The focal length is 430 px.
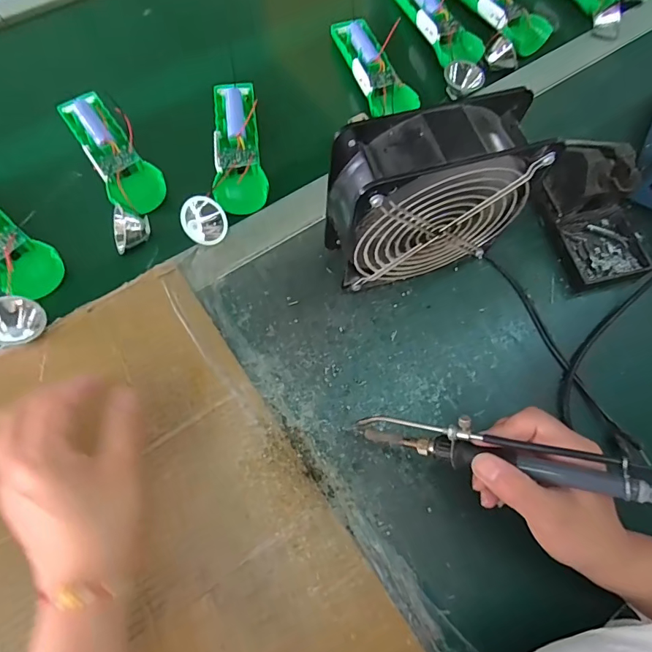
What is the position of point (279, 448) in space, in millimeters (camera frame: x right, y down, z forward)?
(-37, 97, 338)

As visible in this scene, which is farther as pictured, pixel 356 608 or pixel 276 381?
pixel 276 381

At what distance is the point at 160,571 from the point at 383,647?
16.1cm

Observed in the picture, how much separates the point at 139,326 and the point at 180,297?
0.04m

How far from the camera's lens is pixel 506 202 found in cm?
31.2

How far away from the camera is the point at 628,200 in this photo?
41.1 centimetres

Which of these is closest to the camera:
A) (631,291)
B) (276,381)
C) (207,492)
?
(207,492)

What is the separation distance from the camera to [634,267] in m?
0.39

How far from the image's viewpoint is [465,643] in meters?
0.30

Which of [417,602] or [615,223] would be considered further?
[615,223]

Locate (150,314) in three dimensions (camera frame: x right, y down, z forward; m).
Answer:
(-0.150, -0.010, 0.365)

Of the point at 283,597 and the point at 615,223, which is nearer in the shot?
the point at 283,597

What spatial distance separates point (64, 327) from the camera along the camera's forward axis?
35.9cm

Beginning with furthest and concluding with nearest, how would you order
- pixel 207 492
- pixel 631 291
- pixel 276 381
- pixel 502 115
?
pixel 631 291, pixel 276 381, pixel 207 492, pixel 502 115

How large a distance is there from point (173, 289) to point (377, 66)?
11.99 inches

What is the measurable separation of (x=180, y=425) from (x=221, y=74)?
730 mm

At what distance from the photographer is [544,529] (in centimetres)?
26.0

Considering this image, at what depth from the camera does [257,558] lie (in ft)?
1.02

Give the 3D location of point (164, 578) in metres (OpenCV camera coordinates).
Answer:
(-0.114, 0.177, 0.301)

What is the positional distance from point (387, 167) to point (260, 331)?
172 millimetres

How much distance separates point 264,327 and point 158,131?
0.61m

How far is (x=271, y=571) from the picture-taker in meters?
0.31

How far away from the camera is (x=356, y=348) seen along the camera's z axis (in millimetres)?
373
